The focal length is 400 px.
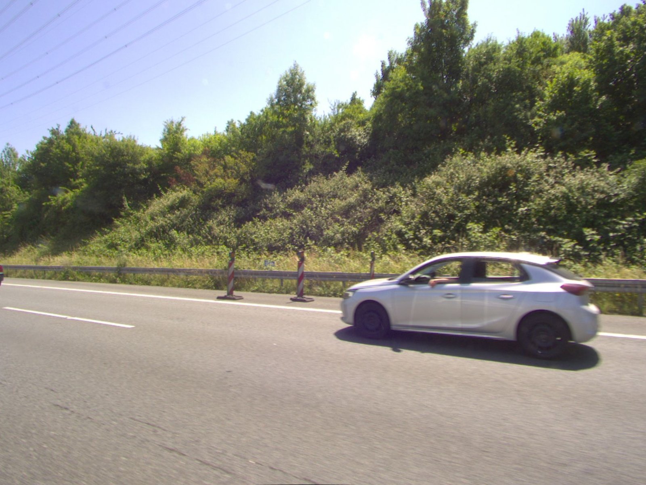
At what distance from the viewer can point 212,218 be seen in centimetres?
2362

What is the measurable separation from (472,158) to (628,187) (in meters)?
5.16

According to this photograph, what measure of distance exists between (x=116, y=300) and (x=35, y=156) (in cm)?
3548

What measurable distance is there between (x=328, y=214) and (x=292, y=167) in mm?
6142

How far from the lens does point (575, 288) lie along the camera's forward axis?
5476 mm

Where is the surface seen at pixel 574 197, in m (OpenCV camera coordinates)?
(8.49, -1.45, 13.85)

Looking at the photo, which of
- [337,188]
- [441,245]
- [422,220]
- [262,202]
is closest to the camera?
[441,245]

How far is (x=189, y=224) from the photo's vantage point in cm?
2451

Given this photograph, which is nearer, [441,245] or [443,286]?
[443,286]

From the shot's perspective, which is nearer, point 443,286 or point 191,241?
point 443,286

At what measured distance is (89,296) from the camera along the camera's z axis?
13.2 metres

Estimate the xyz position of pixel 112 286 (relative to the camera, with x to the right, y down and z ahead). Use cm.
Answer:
(-949, 189, 1742)

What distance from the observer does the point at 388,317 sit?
21.9ft

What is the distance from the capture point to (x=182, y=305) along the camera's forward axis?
11079 mm

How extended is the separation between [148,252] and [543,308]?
74.4ft

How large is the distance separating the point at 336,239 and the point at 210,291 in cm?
611

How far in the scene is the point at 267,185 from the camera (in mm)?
26194

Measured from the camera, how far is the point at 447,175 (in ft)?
59.0

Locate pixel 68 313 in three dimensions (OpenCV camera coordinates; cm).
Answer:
(-630, 169, 946)

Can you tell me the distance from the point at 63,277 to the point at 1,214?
2184cm

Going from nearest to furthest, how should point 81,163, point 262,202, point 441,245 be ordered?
point 441,245 → point 262,202 → point 81,163

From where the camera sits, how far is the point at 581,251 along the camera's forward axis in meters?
12.9

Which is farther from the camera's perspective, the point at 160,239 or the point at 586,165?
the point at 160,239
